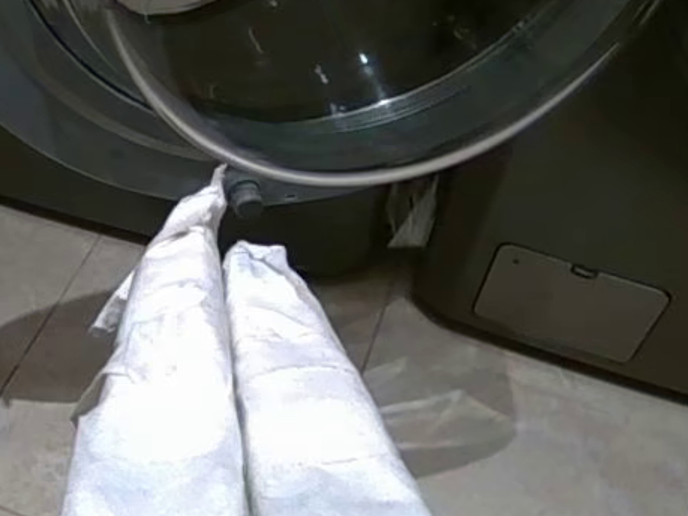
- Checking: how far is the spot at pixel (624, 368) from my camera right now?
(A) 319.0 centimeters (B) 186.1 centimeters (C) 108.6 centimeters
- (C) 108.6 centimeters
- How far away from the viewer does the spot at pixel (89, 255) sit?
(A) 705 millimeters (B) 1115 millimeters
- (B) 1115 millimeters
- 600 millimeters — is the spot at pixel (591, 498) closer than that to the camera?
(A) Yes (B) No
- (B) No
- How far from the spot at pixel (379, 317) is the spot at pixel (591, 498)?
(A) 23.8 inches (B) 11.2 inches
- (B) 11.2 inches
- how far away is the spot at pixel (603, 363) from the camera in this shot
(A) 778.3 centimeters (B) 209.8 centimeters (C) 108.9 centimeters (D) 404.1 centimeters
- (C) 108.9 centimeters
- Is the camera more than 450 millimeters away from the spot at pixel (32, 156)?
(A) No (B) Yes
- (B) Yes
